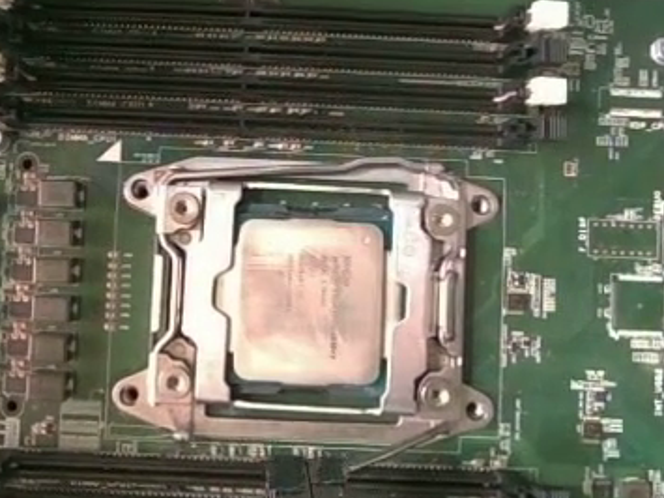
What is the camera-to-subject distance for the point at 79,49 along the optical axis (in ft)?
0.641

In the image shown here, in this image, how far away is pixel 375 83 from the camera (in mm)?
206

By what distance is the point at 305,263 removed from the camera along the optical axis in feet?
0.646

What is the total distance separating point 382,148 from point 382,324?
48 millimetres

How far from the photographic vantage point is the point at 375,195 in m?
0.205

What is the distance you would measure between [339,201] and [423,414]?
0.061 metres

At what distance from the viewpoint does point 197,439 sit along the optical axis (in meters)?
0.200

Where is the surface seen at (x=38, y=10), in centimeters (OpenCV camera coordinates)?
(-8.0, -6.5, 19.3)

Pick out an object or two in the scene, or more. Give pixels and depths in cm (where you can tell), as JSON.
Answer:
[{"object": "green motherboard", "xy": [601, 384], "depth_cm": 21.3}, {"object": "thin wire lever", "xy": [403, 454]}, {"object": "cpu cover", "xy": [313, 180], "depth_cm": 20.5}]

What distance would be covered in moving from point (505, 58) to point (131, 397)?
0.450 ft

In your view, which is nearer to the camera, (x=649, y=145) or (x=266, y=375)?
(x=266, y=375)

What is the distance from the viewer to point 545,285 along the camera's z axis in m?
0.212

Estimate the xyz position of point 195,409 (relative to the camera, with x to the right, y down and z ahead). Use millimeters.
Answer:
(-37, 43, 199)

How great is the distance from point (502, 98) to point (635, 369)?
0.273 feet

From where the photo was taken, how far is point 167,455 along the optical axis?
19.9 cm

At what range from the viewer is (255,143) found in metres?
0.204
